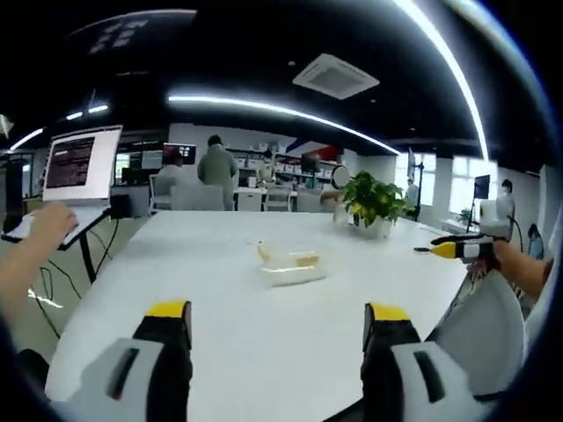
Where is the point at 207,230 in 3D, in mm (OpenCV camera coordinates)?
(-308, 53, 757)

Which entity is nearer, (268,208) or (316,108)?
(268,208)

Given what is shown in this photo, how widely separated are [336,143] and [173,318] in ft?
25.114

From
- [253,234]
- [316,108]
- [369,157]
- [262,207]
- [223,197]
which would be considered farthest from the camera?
[369,157]

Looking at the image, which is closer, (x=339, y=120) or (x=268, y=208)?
(x=268, y=208)

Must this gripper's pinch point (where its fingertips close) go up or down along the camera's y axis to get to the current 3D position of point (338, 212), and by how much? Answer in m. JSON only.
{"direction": "up", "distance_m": 0.090}

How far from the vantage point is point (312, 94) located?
3.173 meters

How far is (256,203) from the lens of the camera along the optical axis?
320.2cm

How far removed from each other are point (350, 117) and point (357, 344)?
16.421ft

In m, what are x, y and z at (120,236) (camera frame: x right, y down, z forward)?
(-2.707, 0.316, 2.292)

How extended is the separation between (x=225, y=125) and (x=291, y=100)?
2477 millimetres

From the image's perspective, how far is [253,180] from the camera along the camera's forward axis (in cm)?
528.0

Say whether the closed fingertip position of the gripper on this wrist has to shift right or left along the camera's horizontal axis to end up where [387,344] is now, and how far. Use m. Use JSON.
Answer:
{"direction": "right", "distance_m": 0.053}

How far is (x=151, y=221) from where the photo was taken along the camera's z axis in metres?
0.779

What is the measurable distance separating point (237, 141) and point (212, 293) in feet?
19.272

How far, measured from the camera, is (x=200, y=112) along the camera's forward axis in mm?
4720

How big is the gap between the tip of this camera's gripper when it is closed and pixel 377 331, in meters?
0.075

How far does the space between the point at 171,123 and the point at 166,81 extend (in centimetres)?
241.3

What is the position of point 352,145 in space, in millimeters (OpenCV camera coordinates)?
(2924, -2903, 6586)

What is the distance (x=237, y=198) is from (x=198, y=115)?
3815 mm

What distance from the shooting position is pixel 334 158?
679.0 centimetres

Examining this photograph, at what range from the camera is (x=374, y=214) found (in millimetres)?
804

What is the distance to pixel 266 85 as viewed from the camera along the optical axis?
2965 mm

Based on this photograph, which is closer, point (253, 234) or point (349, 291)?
point (349, 291)

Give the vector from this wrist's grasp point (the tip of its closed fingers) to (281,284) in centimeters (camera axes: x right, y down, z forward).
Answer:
(1.0, 10.4, 29.3)

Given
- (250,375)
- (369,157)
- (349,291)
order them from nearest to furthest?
(250,375) → (349,291) → (369,157)

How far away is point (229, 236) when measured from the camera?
2.327 ft
